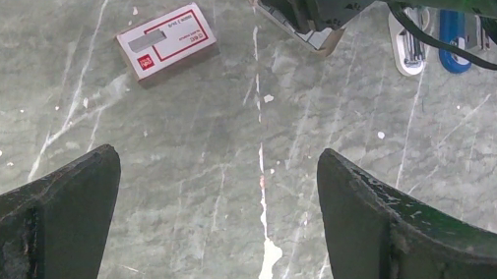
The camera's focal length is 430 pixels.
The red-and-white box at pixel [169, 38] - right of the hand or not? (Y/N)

N

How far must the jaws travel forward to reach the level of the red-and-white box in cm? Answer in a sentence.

The along-axis distance from the fingertips to the red-and-white box works out to 16.4 cm.

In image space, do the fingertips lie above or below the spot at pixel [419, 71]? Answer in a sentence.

In the image, the fingertips are below the spot at pixel [419, 71].

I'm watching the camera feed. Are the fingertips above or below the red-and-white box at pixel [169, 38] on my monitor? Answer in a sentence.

The fingertips appear below the red-and-white box at pixel [169, 38] in the image.

